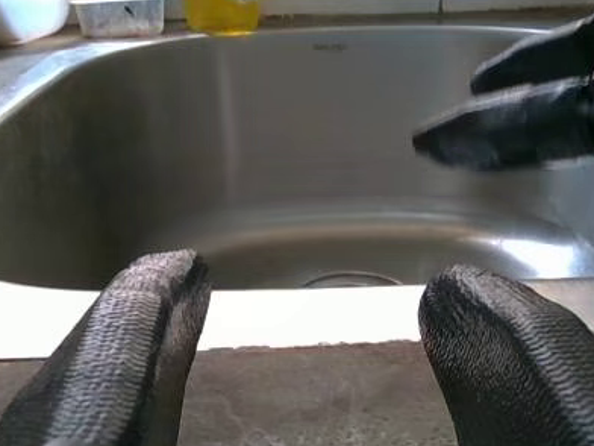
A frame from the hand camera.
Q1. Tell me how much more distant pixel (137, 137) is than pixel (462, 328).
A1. 15.8 inches

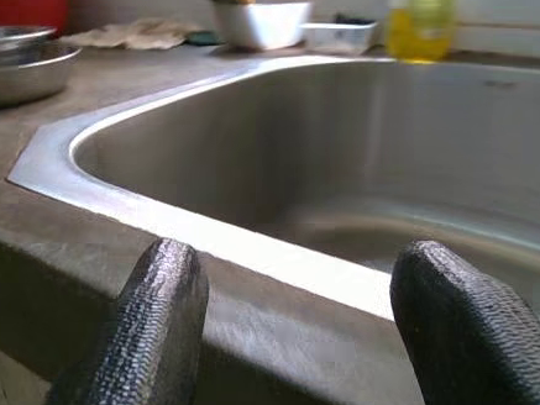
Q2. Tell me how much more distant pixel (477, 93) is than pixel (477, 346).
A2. 18.5 inches

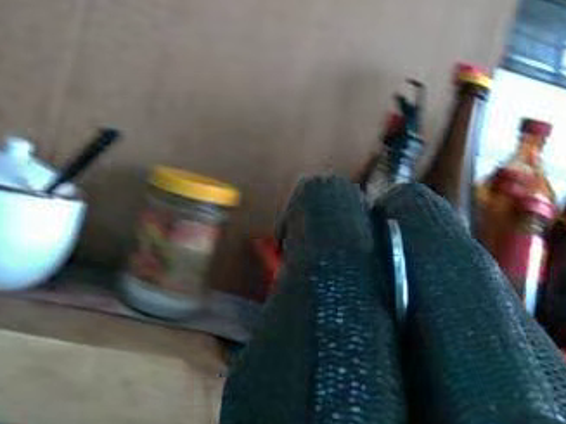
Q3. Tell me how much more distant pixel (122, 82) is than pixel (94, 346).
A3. 5.5 inches

